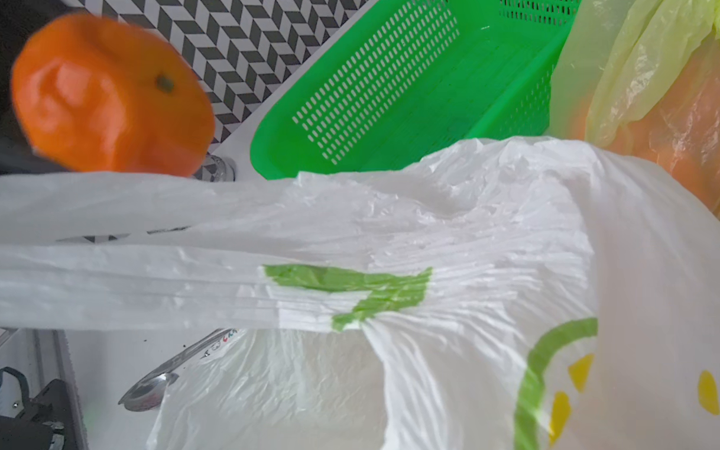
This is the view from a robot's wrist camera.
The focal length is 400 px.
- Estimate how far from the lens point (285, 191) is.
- The depth is 15.8cm.
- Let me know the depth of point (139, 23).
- That's 67.7cm.
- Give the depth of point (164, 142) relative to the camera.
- Around 22.1cm.
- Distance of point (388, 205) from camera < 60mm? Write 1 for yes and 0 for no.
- 0
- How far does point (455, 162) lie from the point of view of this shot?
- About 16.1cm from the camera.
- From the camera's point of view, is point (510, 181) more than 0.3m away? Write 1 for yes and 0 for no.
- 0
